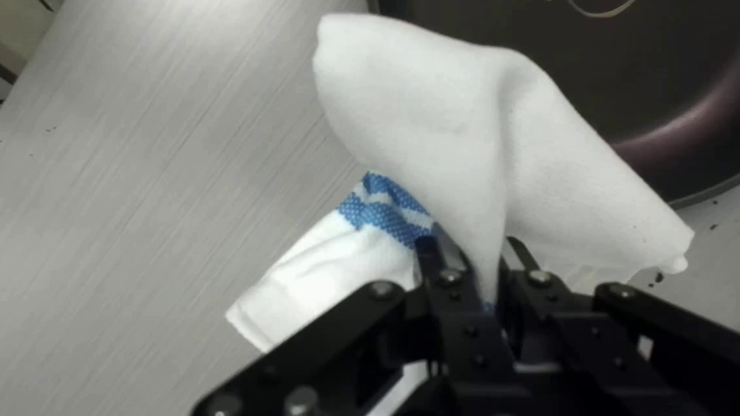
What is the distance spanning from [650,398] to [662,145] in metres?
0.306

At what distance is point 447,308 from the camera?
113 millimetres

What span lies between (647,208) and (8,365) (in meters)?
0.473

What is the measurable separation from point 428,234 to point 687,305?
34.6cm

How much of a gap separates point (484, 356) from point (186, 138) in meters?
0.303

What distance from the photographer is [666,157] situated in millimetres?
323

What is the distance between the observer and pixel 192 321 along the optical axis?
38.7 centimetres

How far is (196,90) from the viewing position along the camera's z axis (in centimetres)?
33.2

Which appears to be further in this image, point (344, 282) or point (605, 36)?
point (605, 36)

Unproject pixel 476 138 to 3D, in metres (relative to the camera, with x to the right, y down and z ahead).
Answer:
(0.032, -0.021, 0.141)

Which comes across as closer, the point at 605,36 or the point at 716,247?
the point at 605,36

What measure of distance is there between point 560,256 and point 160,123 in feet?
0.935

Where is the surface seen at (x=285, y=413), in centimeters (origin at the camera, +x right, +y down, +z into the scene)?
(-1.5, 3.6, 8.4)

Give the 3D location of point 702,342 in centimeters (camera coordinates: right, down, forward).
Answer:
(7.3, 2.9, 10.3)

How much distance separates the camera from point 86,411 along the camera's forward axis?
412 mm

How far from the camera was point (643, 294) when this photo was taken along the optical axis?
0.122m

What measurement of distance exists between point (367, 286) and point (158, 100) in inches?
10.78

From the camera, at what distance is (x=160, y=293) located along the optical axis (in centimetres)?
37.8

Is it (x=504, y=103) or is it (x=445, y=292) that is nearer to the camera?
(x=445, y=292)

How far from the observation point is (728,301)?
39.8cm

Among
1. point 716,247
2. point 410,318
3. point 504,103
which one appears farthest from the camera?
point 716,247

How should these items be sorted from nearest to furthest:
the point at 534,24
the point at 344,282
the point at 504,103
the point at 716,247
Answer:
the point at 504,103, the point at 344,282, the point at 534,24, the point at 716,247

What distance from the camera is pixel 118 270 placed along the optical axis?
0.372 meters
